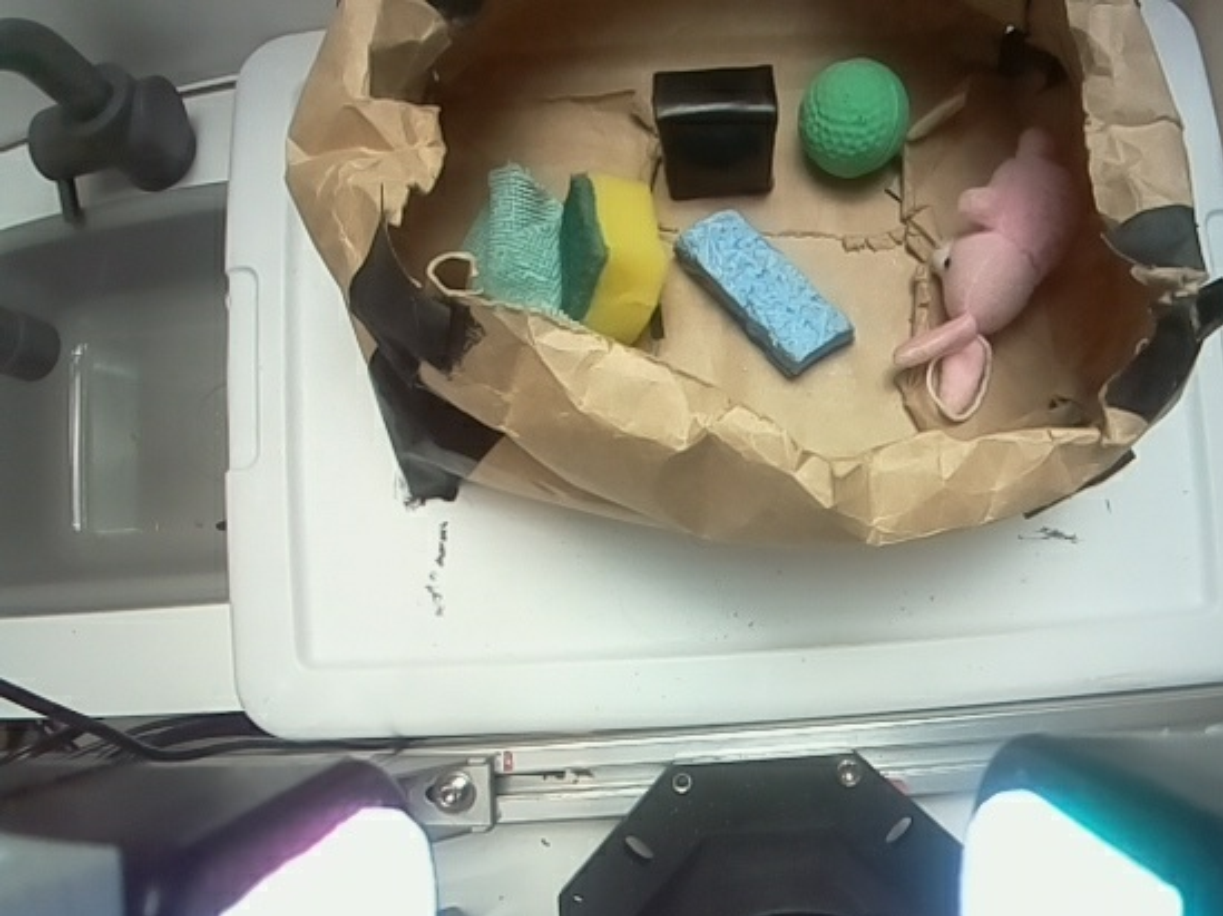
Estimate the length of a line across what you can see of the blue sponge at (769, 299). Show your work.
Actual size ≈ 7.0 cm
Endpoints: (695, 226), (825, 355)
Size in the image = √((825 − 695)² + (355 − 226)²) = 183 px
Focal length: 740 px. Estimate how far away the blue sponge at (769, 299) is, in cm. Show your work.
Distance = focal length × actual size / size in the image = 740 × 7.0 / 183 = 28.3 cm
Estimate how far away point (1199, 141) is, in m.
0.294
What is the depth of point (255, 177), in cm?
30.9
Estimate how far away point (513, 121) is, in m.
0.291
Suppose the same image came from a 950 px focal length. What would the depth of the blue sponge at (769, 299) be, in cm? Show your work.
Distance = focal length × actual size / size in the image = 950 × 7.0 / 183 = 36.3 cm
